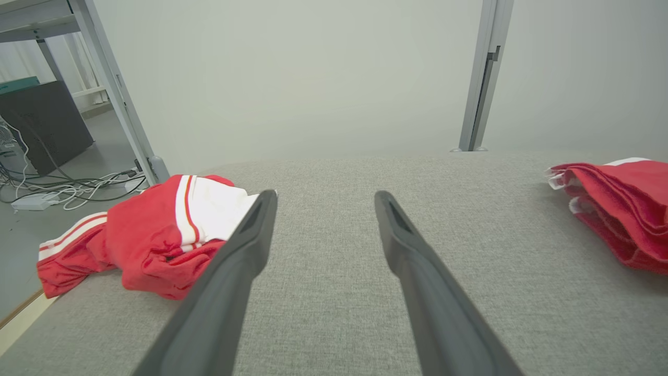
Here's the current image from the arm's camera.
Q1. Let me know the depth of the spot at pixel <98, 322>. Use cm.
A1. 21.5

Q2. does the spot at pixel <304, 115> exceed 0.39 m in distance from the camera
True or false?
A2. true

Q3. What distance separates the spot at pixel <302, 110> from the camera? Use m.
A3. 0.716

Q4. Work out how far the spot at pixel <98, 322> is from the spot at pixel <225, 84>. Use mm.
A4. 630

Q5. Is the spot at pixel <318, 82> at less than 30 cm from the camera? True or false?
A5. false

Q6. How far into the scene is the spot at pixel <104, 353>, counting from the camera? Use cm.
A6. 19.1

